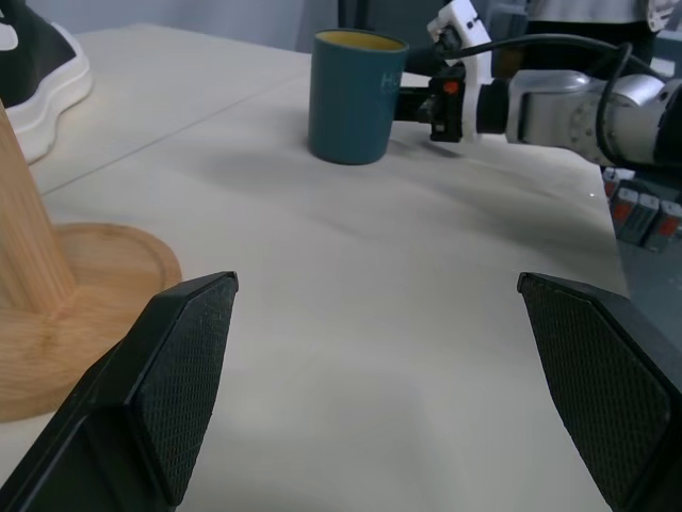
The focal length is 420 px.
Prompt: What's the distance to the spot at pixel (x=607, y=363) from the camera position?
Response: Somewhere near 68 mm.

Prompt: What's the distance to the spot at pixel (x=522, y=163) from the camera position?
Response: Somewhere near 415 mm.

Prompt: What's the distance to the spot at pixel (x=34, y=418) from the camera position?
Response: Somewhere near 166 mm.

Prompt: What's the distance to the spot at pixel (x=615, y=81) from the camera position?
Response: Somewhere near 301 mm.

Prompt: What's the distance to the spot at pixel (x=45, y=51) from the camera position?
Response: Somewhere near 366 mm.

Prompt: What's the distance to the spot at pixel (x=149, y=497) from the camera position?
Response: Somewhere near 65 mm.

